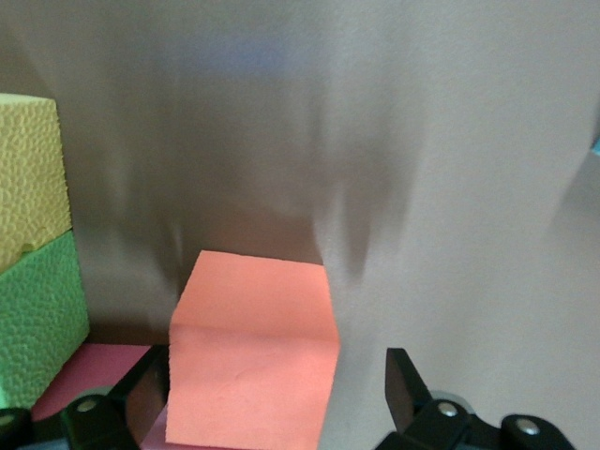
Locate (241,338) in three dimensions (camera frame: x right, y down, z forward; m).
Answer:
(-0.021, 0.038, 0.125)

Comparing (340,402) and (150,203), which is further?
(340,402)

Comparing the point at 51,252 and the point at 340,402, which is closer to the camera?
the point at 51,252

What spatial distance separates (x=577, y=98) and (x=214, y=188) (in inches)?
6.56

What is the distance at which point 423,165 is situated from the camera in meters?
0.167

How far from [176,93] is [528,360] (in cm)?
23.8

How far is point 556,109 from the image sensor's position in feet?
0.525

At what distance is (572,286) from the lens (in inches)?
7.68

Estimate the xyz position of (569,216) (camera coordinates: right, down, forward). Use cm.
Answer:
(13.3, -0.6, 18.0)

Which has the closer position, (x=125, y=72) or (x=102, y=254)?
(x=125, y=72)

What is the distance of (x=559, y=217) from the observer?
18.0cm

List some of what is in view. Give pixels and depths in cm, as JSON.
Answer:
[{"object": "yellow block", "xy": [28, 179], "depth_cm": 13.9}, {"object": "orange block", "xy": [254, 352], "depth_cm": 12.7}]

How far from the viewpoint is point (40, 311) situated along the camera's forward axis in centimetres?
15.2

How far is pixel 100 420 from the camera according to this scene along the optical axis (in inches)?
3.80

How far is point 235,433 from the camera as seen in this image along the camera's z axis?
5.49 inches

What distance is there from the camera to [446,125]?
16.1 cm

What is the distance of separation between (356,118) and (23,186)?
135mm

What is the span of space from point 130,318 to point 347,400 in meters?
0.134
